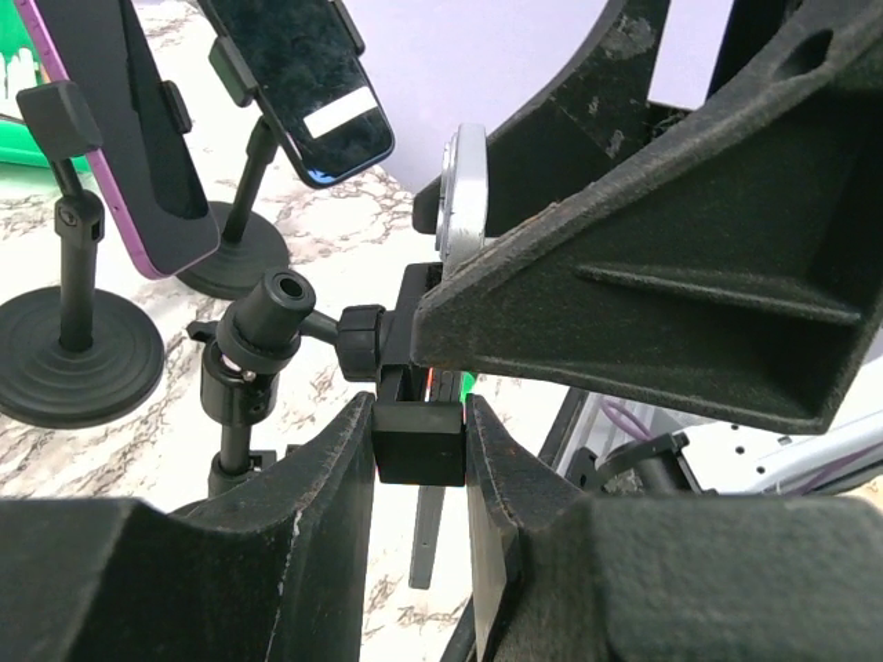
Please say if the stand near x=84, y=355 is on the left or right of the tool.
I'd say left.

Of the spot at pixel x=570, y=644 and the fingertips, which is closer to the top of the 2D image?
The fingertips are nearer the top of the 2D image than the spot at pixel x=570, y=644.

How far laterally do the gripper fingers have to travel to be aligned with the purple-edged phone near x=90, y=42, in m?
0.139 m left, roughly.

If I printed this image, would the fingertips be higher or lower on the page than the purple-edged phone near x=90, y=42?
In the image, the fingertips appear lower than the purple-edged phone near x=90, y=42.

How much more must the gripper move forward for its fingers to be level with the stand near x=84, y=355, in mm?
147 mm in the pointing direction.

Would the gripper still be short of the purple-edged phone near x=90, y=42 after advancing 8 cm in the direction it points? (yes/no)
Yes.

